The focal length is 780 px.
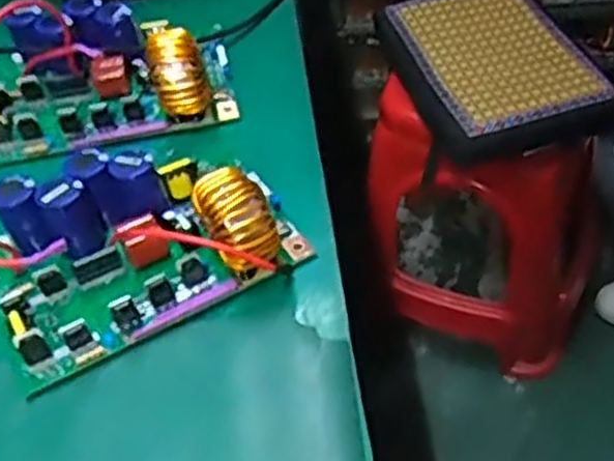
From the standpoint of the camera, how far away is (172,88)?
63.1cm

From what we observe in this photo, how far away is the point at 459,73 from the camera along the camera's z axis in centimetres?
100.6

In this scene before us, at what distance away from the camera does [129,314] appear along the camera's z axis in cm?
50.2

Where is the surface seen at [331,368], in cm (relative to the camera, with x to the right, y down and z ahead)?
(1.6, 8.5, 48.2)

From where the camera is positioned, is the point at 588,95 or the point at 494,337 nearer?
the point at 588,95

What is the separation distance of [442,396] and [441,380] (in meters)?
0.026

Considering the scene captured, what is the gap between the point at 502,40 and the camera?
3.433ft

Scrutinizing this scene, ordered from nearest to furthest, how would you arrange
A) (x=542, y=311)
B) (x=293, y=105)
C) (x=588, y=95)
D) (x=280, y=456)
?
1. (x=280, y=456)
2. (x=293, y=105)
3. (x=588, y=95)
4. (x=542, y=311)

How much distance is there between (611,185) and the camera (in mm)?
1509

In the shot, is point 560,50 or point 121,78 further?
point 560,50

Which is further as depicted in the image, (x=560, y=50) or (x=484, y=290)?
(x=484, y=290)

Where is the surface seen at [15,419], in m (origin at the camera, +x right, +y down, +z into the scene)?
(-0.166, 0.110, 0.485)

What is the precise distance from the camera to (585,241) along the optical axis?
120.9 cm

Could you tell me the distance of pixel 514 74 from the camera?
991mm

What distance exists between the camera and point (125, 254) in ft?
1.779

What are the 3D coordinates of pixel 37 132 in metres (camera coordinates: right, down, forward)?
(-0.202, -0.075, 0.646)

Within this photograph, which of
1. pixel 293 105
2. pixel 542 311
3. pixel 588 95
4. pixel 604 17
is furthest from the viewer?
pixel 604 17

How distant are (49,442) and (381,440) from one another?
790 millimetres

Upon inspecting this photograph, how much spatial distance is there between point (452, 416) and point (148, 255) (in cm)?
82.8

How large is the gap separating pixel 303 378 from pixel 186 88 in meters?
0.264

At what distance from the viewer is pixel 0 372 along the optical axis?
51.0 cm

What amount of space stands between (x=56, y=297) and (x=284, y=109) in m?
0.234

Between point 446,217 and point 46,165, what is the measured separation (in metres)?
0.919
